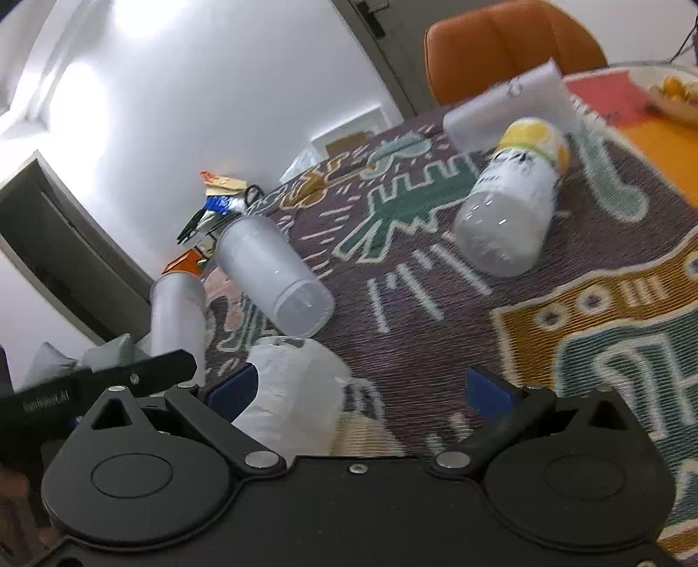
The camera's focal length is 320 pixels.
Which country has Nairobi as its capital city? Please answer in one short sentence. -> Nairobi is the capital city of Kenya.
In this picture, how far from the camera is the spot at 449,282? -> 23.8 cm.
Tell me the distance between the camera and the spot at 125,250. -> 226.8 cm.
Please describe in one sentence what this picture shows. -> A black gripper is positioned over a table covered with a colorful patterned cloth, on which several pale containers and other items are placed, with a room in the background.
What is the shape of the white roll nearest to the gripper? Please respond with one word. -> Cylindrical
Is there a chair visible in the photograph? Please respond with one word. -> Yes
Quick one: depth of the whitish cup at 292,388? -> 17.1 cm.
